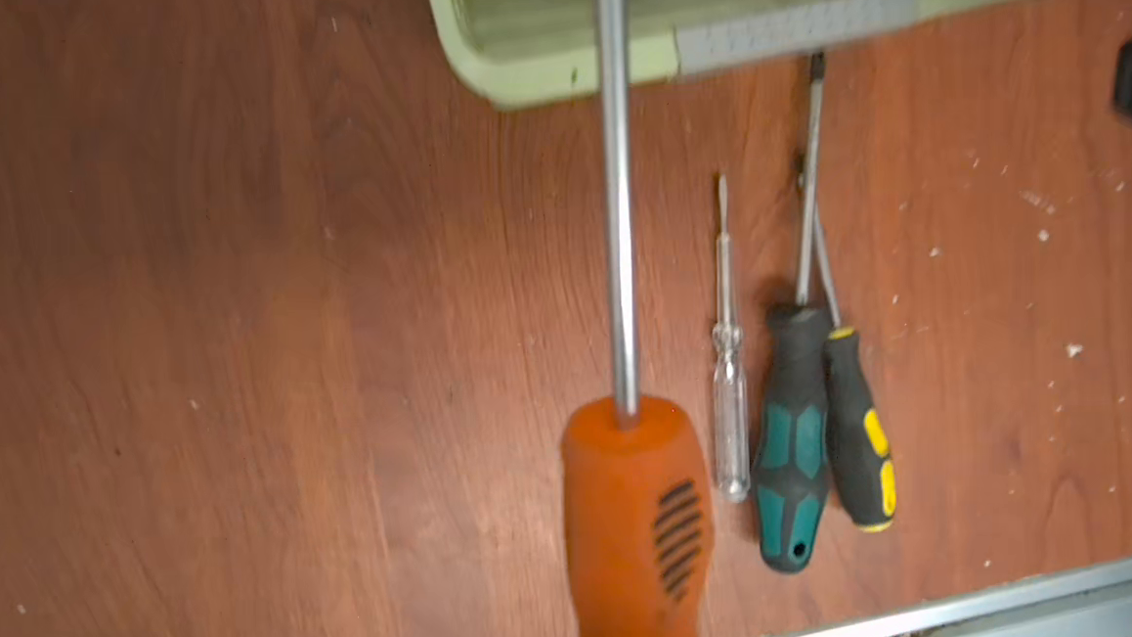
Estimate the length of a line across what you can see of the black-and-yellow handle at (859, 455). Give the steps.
Real size ≈ 8.4 cm
Edge pixels: (834, 330), (874, 530)
Apparent size = √((874 - 834)² + (530 - 330)²) = 204 px
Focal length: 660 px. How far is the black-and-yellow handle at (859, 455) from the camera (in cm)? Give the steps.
Distance from the camera = focal length · real size / apparent size = 660 · 8.4 / 204 = 27.2 cm
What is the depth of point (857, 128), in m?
0.286
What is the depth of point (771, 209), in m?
0.283
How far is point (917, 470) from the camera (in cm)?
31.1
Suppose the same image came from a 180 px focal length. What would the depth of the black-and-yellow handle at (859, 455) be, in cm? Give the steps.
Distance from the camera = focal length · real size / apparent size = 180 · 8.4 / 204 = 7.4 cm
